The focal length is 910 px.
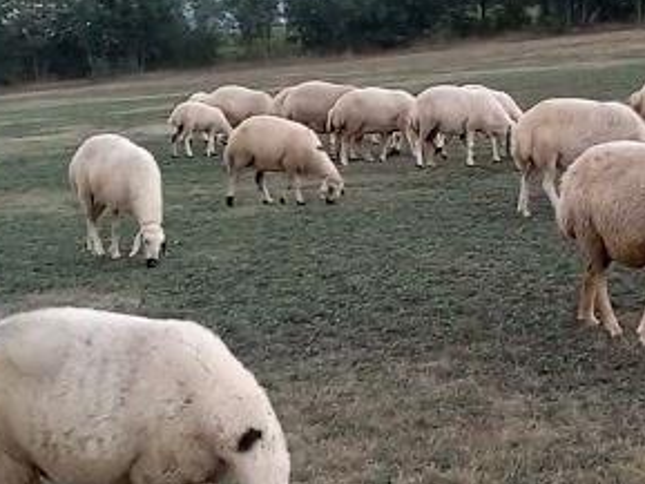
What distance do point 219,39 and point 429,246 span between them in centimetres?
4556

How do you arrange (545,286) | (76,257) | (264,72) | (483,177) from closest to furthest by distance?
(545,286), (76,257), (483,177), (264,72)

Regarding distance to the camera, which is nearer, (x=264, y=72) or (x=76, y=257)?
(x=76, y=257)

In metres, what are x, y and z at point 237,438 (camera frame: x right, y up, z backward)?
(-0.40, -0.93, -4.35)

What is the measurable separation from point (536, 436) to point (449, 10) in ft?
157

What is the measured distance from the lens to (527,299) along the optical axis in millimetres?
9407

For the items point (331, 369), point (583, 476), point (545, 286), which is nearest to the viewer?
point (583, 476)

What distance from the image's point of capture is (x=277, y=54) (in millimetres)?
54328

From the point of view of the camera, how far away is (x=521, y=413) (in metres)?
6.72

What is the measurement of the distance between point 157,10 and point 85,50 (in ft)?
15.8

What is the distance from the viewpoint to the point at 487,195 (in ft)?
50.2

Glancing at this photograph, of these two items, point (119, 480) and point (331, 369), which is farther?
point (331, 369)

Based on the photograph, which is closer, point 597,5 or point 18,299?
point 18,299

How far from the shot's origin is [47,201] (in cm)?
1789

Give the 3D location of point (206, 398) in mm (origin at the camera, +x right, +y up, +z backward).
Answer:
(-554, -759, -4469)

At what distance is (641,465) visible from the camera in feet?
18.7

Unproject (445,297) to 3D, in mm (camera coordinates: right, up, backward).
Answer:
(1338, -606, -9762)

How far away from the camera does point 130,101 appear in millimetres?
40456

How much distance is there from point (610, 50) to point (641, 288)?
3287 centimetres

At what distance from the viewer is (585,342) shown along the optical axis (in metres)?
8.06

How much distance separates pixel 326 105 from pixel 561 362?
15717mm

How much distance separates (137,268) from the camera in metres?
12.1

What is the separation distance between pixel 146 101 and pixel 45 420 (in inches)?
1425
